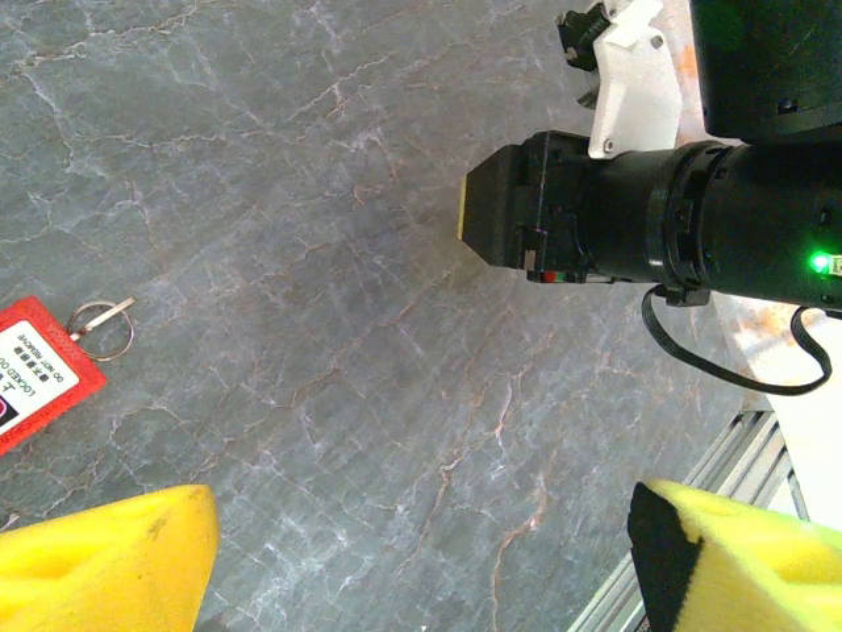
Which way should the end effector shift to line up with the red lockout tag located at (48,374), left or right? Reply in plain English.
To reach the red lockout tag located at (48,374), the hand has to go left.
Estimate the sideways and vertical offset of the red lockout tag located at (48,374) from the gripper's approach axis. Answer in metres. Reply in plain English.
To center the red lockout tag located at (48,374) on the tool axis, the gripper moves 0.126 m to the left and 0.021 m down.
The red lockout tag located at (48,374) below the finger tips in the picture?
No.
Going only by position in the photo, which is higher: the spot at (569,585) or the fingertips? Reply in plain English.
In the photo, the fingertips appear higher than the spot at (569,585).
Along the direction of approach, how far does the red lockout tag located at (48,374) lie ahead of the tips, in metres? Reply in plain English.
In the pointing direction, the distance still to close between the jaws and the red lockout tag located at (48,374) is 0.076 m.
